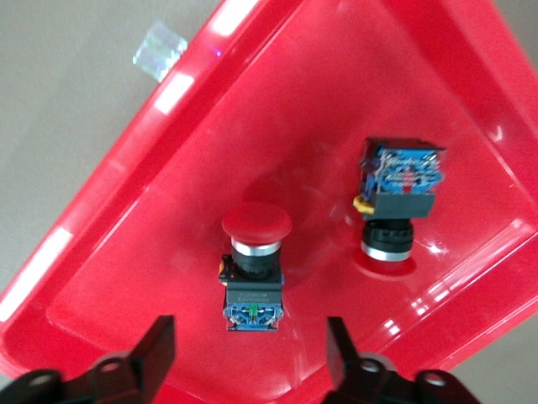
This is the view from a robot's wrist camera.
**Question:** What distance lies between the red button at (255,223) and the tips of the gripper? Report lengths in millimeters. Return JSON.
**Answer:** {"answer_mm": 54}

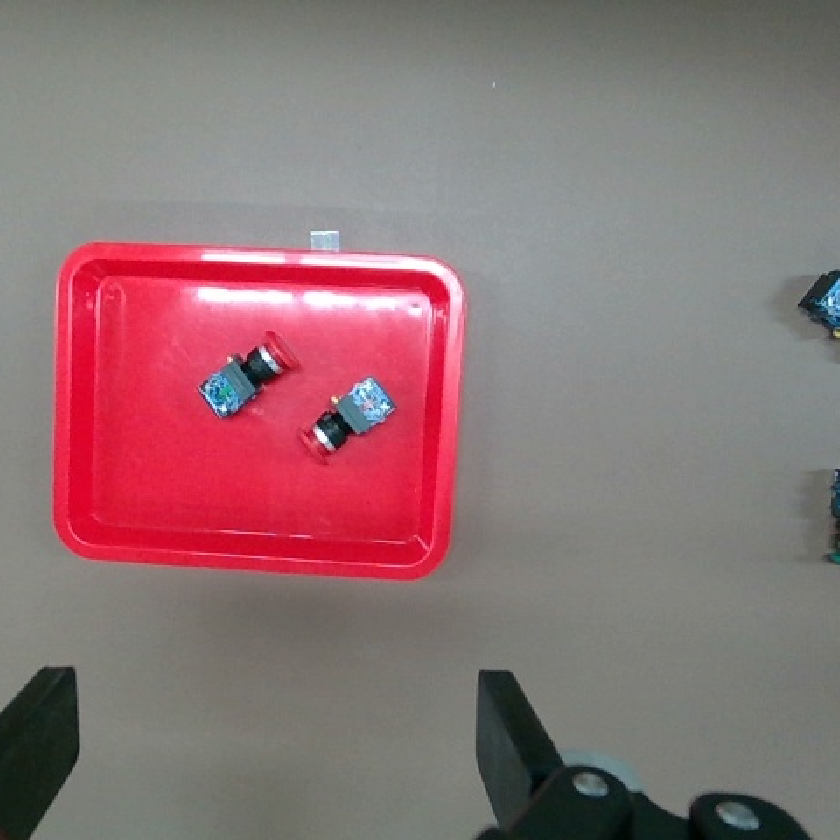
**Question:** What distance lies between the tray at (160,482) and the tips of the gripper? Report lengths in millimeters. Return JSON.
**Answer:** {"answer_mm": 448}

